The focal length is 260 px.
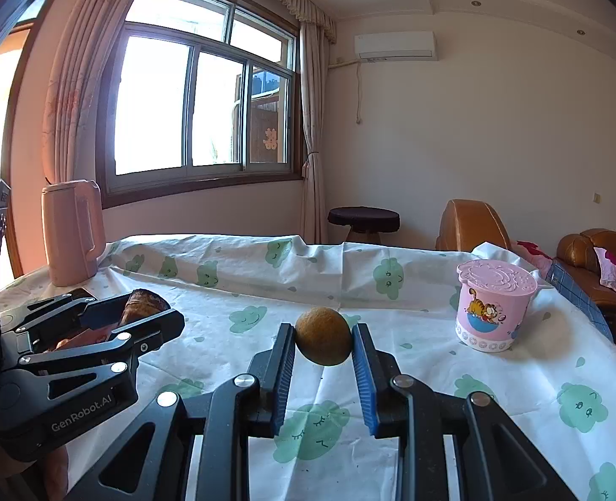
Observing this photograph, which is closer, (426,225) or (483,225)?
(483,225)

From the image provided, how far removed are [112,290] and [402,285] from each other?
1.595ft

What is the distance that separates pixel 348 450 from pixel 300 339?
4.27 inches

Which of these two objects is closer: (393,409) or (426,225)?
(393,409)

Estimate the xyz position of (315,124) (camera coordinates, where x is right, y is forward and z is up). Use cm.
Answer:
(6.1, 219.0, 115.5)

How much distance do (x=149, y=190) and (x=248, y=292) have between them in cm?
117.6

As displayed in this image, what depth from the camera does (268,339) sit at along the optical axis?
274 mm

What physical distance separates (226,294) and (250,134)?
1842 millimetres

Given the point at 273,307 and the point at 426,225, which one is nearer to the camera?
the point at 273,307

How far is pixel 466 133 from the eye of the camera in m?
1.82

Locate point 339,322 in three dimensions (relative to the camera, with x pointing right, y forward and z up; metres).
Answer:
(0.014, 0.114, -0.033)

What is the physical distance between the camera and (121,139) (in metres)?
1.03

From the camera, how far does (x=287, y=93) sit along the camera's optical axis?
2.10 meters

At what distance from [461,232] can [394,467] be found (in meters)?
1.16

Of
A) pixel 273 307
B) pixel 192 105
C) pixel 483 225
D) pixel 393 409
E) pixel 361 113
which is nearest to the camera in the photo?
pixel 393 409

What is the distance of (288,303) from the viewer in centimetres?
35.4

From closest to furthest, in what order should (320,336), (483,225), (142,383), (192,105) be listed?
(320,336)
(142,383)
(483,225)
(192,105)

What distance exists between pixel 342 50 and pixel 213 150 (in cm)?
179.4

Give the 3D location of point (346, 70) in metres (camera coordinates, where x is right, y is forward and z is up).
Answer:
(0.366, 2.196, 1.859)

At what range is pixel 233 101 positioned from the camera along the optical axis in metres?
1.69

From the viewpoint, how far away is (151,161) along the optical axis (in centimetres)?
124.5

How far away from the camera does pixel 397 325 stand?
29.7 centimetres

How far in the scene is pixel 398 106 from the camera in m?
2.07
